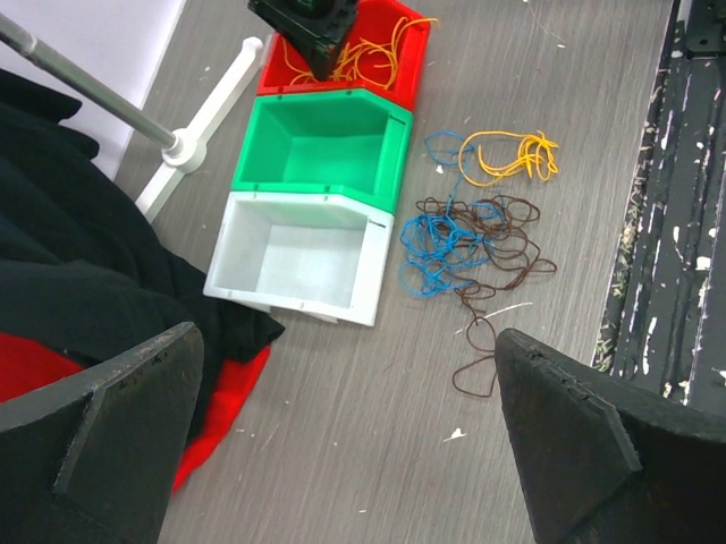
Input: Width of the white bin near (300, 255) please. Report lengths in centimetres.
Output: 11.9 centimetres
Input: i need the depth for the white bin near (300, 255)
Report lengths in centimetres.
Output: 58.5 centimetres
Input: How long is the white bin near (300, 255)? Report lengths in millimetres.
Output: 184 millimetres
